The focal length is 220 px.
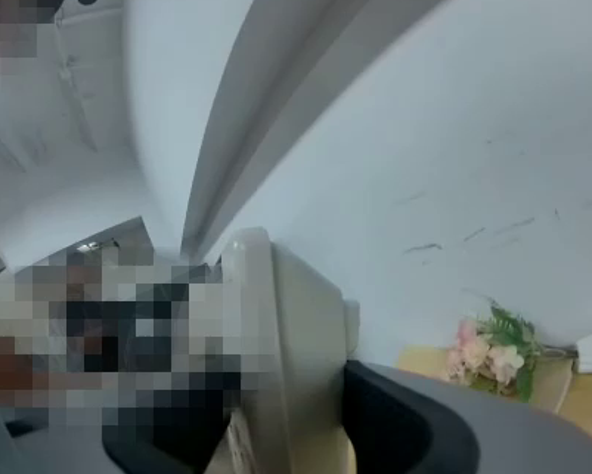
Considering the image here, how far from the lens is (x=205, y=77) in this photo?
47.2cm

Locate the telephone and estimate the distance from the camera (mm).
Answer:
(290, 386), 82 mm

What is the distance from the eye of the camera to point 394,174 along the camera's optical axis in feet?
1.352

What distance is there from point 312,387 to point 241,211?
0.991 meters

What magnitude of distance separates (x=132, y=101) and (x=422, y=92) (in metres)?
2.272

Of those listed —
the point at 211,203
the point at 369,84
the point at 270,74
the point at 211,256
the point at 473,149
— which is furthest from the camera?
the point at 211,256

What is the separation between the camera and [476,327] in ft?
0.861

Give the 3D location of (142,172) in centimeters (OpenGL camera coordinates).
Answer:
(-201.2, 89.0, -255.9)

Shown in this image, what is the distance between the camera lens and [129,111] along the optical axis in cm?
195.6

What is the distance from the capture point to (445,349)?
431 millimetres

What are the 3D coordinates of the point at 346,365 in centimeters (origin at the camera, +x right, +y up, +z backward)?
(2.4, -6.0, -9.4)

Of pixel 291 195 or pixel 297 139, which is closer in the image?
pixel 297 139

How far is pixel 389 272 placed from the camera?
50.4cm

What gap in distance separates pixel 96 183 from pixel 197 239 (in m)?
1.931

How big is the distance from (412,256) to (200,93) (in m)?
0.669

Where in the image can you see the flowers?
(490, 353)

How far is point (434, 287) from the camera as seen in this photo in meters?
0.419

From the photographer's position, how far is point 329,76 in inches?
16.79

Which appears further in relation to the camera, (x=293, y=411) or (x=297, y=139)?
(x=297, y=139)
